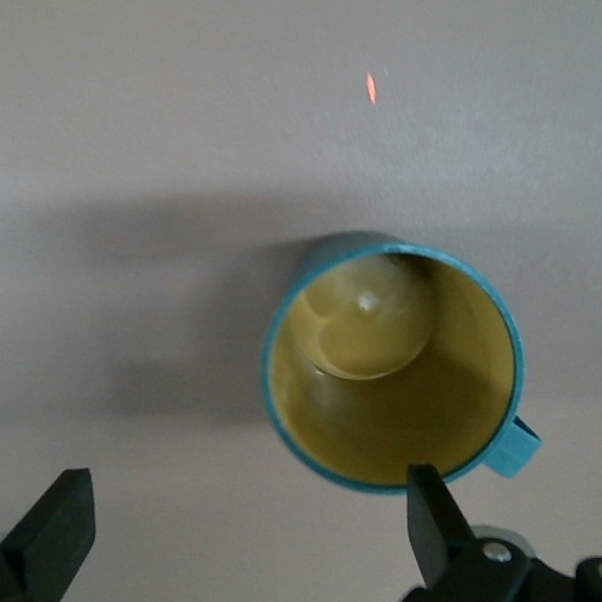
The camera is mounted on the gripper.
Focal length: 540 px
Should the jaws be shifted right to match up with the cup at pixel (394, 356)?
Yep.
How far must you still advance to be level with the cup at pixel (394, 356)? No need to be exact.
About 10 centimetres.
